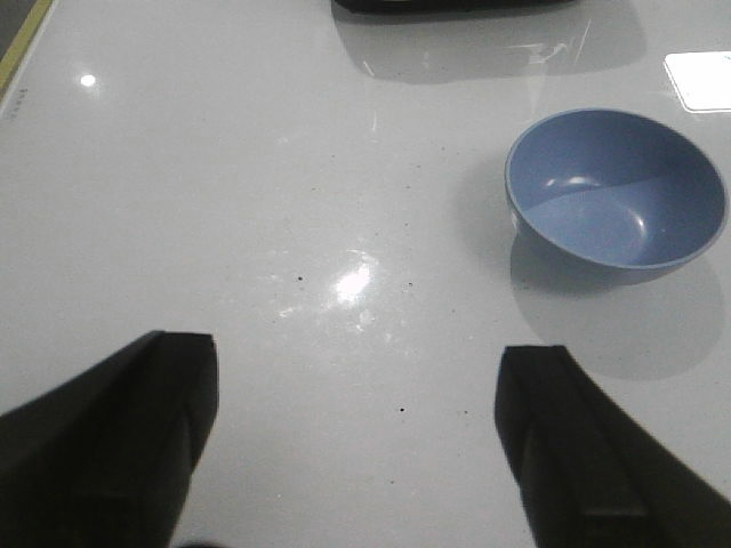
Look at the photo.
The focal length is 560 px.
I need to know: is the spot at pixel (376,241) over 560 mm from the camera? Write 1 for yes and 0 for no.
0
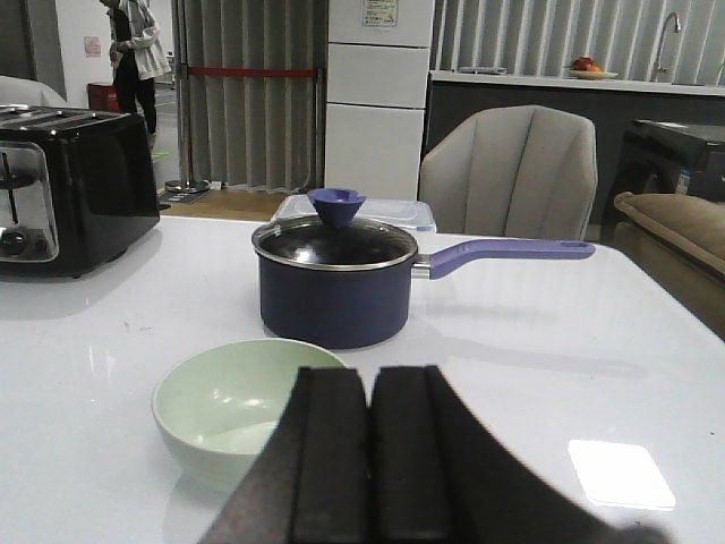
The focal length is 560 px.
I need to know: is the spot at pixel (203,449) over 200 mm from the camera? Write 1 for yes and 0 for no.
1
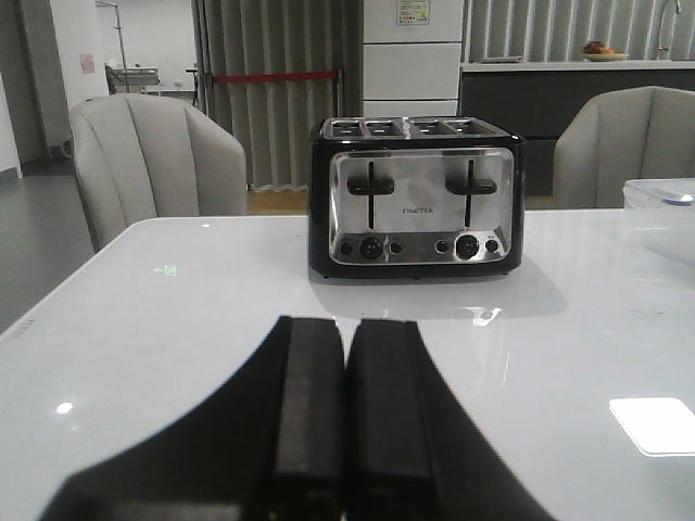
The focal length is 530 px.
I need to know: is the spot at pixel (639,492) over 580 mm from the camera? Write 1 for yes and 0 for no.
0
